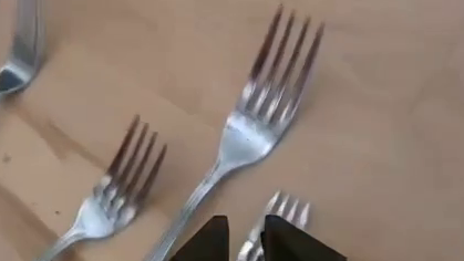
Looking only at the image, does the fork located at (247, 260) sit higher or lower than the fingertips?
lower
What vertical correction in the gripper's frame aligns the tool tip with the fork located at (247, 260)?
0.042 metres down
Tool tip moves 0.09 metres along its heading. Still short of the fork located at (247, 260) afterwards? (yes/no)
no
